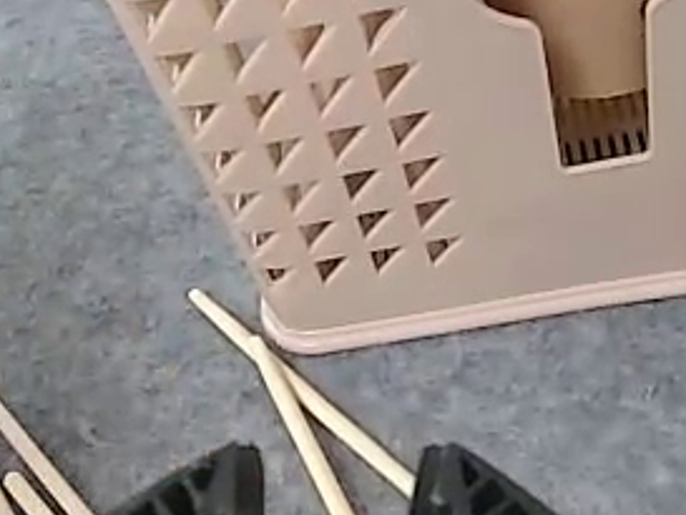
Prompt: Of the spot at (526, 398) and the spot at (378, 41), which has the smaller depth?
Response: the spot at (378, 41)

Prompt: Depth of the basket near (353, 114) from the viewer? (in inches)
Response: 10.5 in

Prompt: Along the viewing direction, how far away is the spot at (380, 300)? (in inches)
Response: 12.7 in

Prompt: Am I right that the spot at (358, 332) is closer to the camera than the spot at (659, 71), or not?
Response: no

